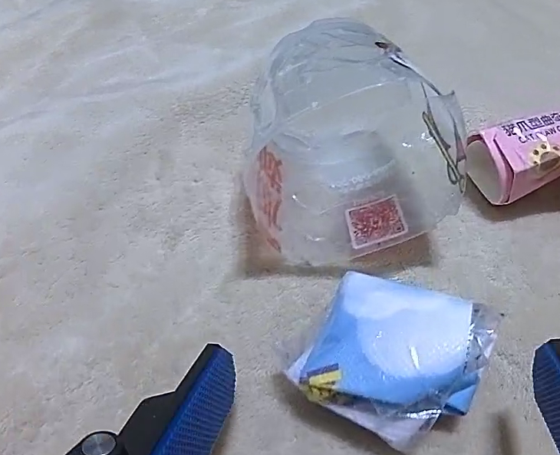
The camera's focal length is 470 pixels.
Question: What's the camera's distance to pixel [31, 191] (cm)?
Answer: 17.9 cm

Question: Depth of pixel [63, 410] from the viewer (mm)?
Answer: 119 mm

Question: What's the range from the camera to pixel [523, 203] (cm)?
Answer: 18.8 cm

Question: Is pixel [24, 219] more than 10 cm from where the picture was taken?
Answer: yep

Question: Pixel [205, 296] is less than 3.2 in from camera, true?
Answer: nope

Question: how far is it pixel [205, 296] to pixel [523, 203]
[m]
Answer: 0.139 m

